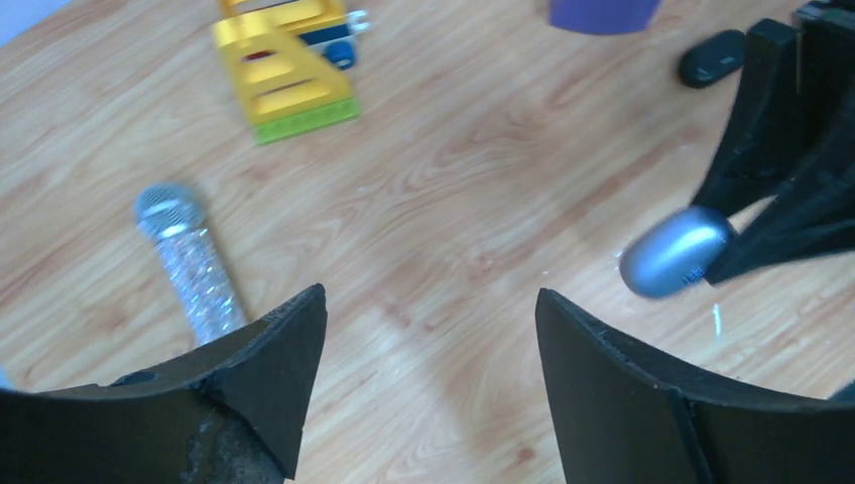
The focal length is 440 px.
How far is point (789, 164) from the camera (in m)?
0.25
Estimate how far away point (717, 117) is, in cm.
40.3
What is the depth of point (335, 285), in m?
0.40
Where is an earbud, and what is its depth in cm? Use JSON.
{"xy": [666, 261], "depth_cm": 23.8}
